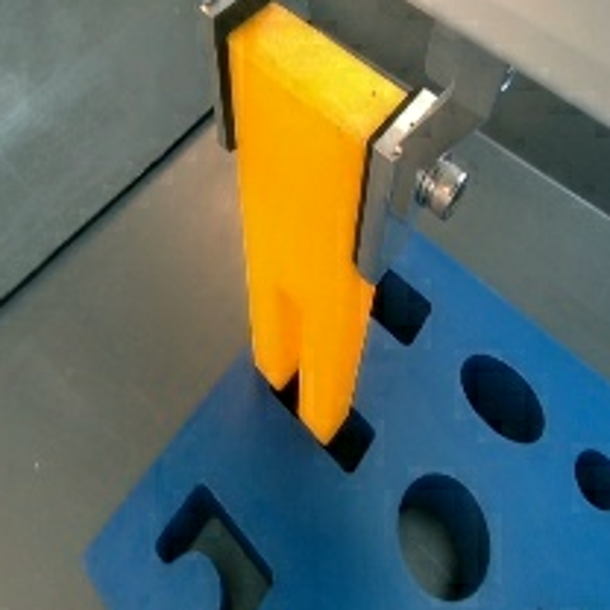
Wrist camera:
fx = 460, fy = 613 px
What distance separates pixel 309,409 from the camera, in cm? Close to 21.8 cm.
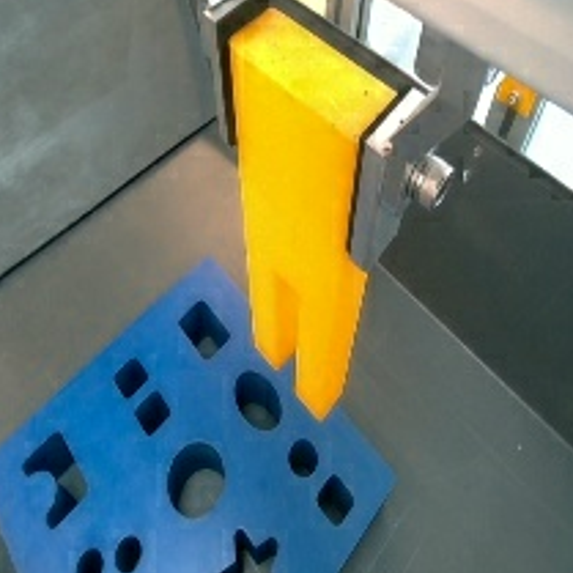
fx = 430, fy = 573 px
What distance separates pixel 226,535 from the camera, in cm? Close to 30.8 cm.
